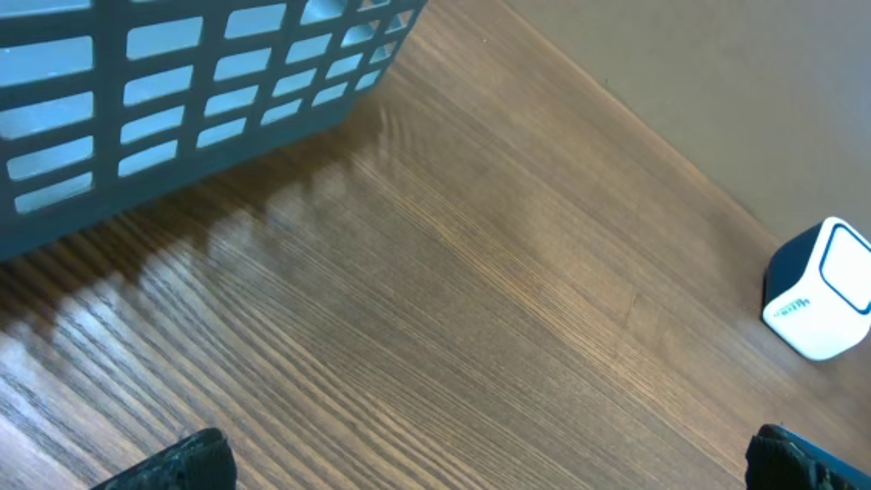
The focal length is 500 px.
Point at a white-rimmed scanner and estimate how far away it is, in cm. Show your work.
Location: (825, 275)
Edge pixels: (782, 247), (867, 332)
Span in pixels = √((867 − 782)² + (332 − 247)²) = 120 px
Physical span ≈ 11.8 cm
Depth = focal length × physical span / span in pixels = 500 × 11.8 / 120 = 49.2 cm
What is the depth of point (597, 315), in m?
0.39
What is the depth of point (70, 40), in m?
0.16
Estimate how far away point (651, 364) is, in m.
0.39
